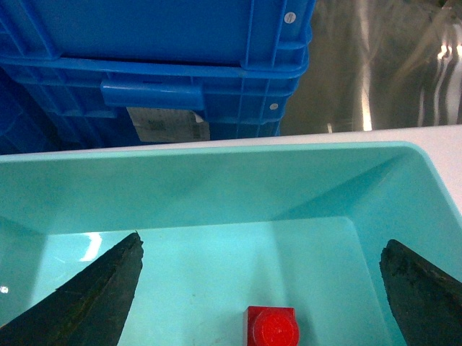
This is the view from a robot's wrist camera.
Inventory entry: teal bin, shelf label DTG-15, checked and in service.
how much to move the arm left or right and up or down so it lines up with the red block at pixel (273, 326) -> right by 1.2 centimetres and down by 7.9 centimetres
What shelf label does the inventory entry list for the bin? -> The shelf label listed is DTG-15.
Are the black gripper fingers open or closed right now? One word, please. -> Open
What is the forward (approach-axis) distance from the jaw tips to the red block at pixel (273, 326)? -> 2.1 centimetres
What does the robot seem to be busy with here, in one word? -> Picking
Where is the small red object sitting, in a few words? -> In the teal bin
